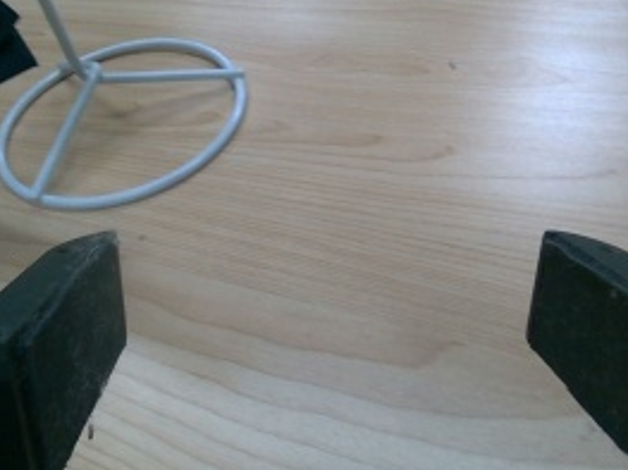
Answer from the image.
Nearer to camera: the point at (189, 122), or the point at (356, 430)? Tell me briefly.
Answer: The point at (356, 430) is nearer.
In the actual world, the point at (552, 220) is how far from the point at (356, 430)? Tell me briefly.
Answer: It's about 11.3cm.
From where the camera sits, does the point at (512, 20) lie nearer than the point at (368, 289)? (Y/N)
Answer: N
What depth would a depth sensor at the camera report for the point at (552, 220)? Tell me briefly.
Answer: 20.8cm.
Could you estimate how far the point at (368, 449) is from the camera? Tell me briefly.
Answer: About 15.9cm.
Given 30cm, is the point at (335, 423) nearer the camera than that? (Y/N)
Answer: Y
